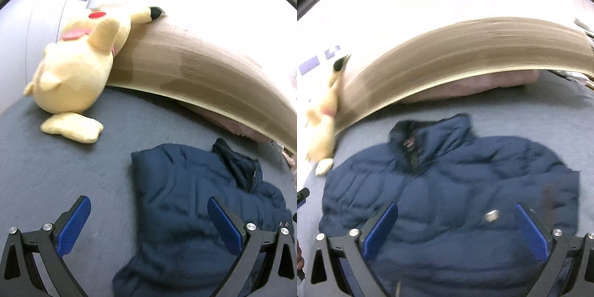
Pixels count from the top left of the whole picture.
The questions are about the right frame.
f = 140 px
farther item, the navy puffer jacket @ [452, 194] vs the pinkish pillow @ [475, 84]:
the pinkish pillow
est. distance the navy puffer jacket @ [452, 194] to the surface at [511, 182]:
82 mm
camera-to-surface at [511, 182] distance:
171 mm
the surface at [568, 220] camera range:
103 mm
the surface at [520, 101] distance from viewpoint:
375 mm
the surface at [546, 101] depth:
353 mm
